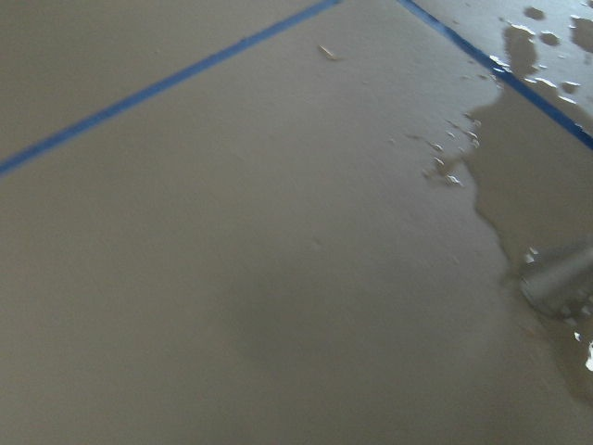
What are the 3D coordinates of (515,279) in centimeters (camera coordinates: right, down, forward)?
(12.7, 3.2, 25.0)

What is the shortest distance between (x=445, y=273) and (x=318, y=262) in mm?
74

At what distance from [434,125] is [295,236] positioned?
0.427ft

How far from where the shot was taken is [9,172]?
27.3 cm

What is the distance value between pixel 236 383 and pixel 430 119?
21.6cm

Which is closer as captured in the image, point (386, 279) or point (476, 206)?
point (386, 279)

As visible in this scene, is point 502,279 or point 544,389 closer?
point 544,389

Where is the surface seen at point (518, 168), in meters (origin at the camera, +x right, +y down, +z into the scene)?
(0.147, -0.038, 0.286)

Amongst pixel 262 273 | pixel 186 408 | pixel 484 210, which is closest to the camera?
pixel 186 408

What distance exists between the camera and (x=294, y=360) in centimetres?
22.6

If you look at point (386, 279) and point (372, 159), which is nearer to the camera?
point (386, 279)

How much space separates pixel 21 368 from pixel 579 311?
0.303 metres

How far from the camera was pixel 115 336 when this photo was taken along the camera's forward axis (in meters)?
0.229

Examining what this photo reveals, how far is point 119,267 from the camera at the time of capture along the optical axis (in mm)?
247

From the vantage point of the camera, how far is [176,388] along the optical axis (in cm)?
21.8

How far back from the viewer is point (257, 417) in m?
0.214

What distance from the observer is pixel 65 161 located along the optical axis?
27.8 centimetres

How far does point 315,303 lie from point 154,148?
0.147 meters

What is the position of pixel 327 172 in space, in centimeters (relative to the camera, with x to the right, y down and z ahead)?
(2.0, -3.4, 28.0)

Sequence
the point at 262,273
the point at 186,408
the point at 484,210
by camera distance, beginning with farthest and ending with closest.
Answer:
the point at 484,210 > the point at 262,273 > the point at 186,408

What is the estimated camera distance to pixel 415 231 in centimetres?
26.3

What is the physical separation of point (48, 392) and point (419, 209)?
229 millimetres

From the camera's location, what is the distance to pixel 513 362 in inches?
9.01
